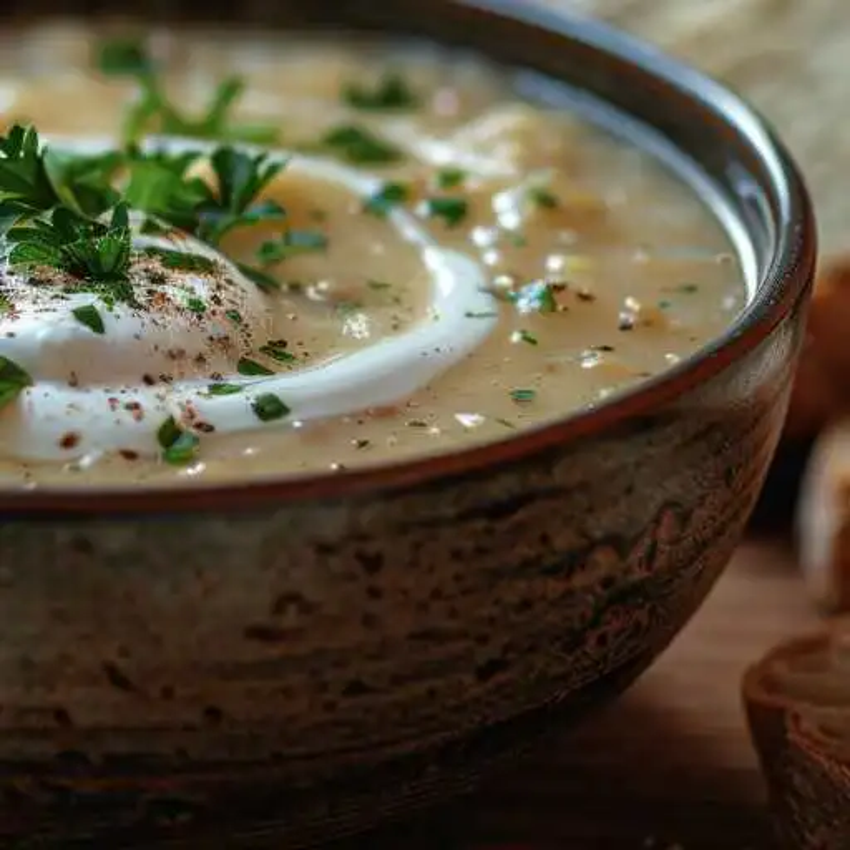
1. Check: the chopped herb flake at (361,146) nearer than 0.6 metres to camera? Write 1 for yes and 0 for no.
1
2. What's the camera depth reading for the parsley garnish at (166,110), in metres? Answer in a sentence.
It's roughly 0.375 metres from the lens.
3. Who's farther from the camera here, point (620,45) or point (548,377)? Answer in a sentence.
My answer is point (620,45).
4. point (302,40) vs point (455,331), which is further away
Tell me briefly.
Farther: point (302,40)
